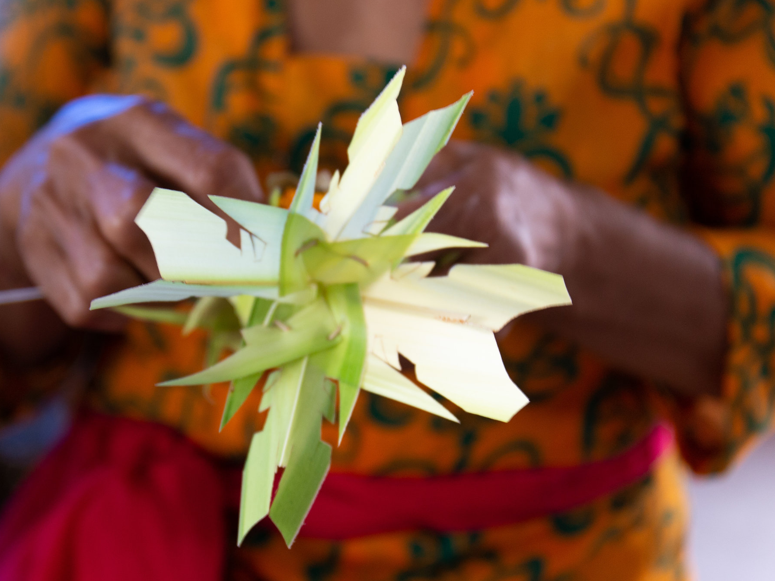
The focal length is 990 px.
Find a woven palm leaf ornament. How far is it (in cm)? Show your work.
Location: (338, 303)
Opposite edges: (163, 385), (477, 242)
Apparent size = √((477 − 163)² + (385 − 242)²) = 345 px
Real size ≈ 10.5 cm
Distance = focal length × real size / apparent size = 990 × 10.5 / 345 = 30.1 cm
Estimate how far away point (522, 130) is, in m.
0.497
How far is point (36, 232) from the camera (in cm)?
43.5
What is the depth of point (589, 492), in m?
0.504
